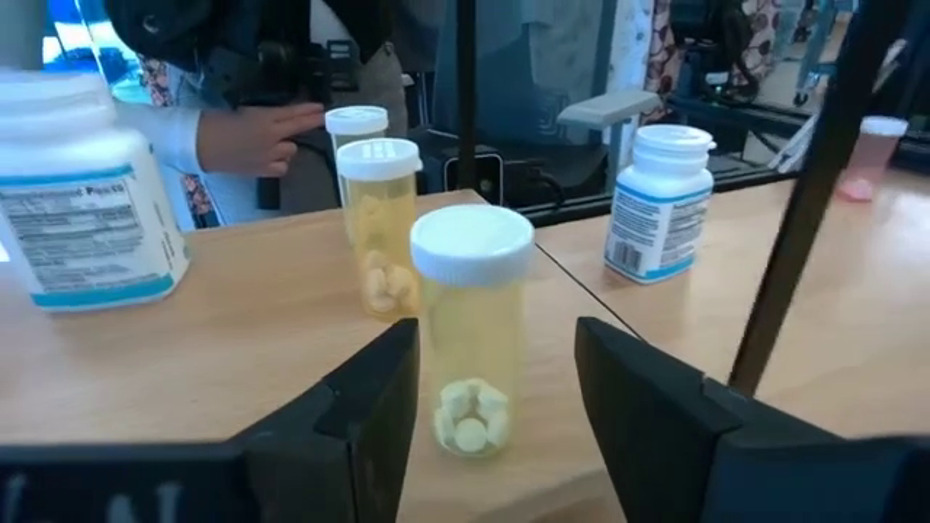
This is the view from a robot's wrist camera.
Prompt: Assuming the cap at pixel (353, 121) and the small medicine bottle at pixel (472, 249) were identical in real size, which would cover more pixels, the small medicine bottle at pixel (472, 249) or the cap at pixel (353, 121)?
Response: the small medicine bottle

Prompt: To focus on the cap at pixel (353, 121) instead of the small medicine bottle at pixel (472, 249), should a photographer set the lens farther or nearer?
Response: farther

Prompt: Suppose a check flags an error unless the cap at pixel (353, 121) sits left of the gripper from the camera's view. Would the check pass?
Response: yes

